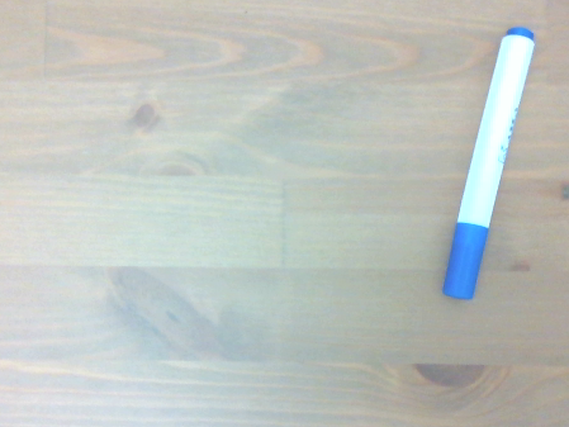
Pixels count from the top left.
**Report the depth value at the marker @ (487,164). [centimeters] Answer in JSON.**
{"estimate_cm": 36.7}

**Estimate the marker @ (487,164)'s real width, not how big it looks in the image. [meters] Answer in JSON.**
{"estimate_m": 0.015}

